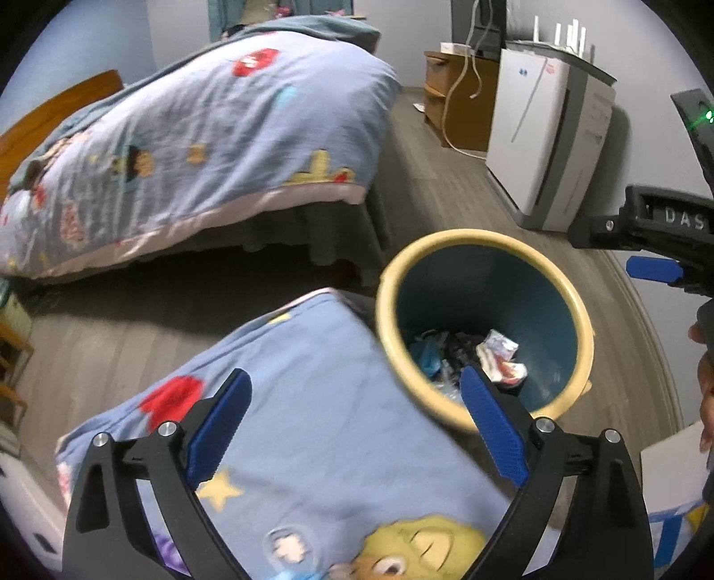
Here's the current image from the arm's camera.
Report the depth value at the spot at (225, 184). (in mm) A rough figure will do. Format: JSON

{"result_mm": 331}

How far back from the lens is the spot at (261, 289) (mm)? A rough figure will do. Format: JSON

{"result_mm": 639}

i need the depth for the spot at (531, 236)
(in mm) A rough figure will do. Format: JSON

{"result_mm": 737}

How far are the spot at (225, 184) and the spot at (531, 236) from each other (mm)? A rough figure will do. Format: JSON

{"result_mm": 847}

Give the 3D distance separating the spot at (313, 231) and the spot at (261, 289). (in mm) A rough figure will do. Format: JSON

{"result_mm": 258}

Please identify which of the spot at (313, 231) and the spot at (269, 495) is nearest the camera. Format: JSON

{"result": "spot at (269, 495)"}

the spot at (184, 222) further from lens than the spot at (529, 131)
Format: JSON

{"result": false}

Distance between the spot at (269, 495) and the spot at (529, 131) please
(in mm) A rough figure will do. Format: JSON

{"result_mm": 974}

